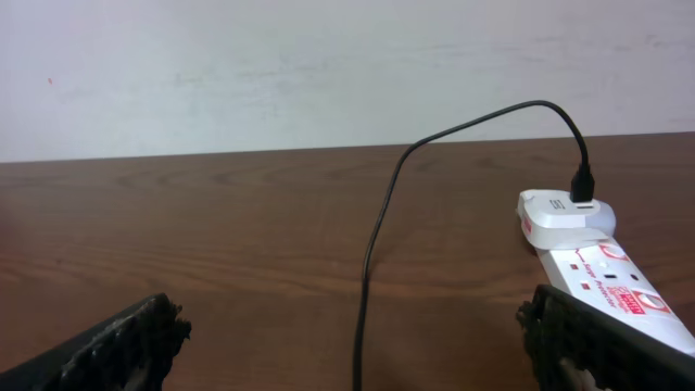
- Need depth of the point at (472,41) from the camera. A rough figure will do. Use a full sentence.
- From where the picture was taken, the point at (472,41) is about 21 in away.
- What's the additional depth of the point at (85,281) compared with the point at (652,280)? A rough figure will do. Use a full sentence.
- The camera's distance to the point at (85,281) is greater than its distance to the point at (652,280) by 4 in.
- Say which is more distant from the camera: the point at (478,235) or the point at (19,67). Use a full sentence.
- Of the pair the point at (478,235) and the point at (19,67), the one farther out is the point at (19,67).
- The point at (288,319) or the point at (642,201): which one is nearer the camera? Use a full sentence.
- Comparing how far the point at (288,319) and the point at (642,201) are from the camera, the nearer is the point at (288,319).
- What is the Euclidean distance between the point at (288,319) and the point at (19,67)? A rough figure will do. Use a full sentence.
- Going straight from the point at (288,319) to the point at (19,67) covers 30 in.
- Estimate the real-world distance between the point at (472,41) and the point at (478,235). A rough figure will do. Use a full sentence.
- The straight-line distance between the point at (472,41) and the point at (478,235) is 12 in.
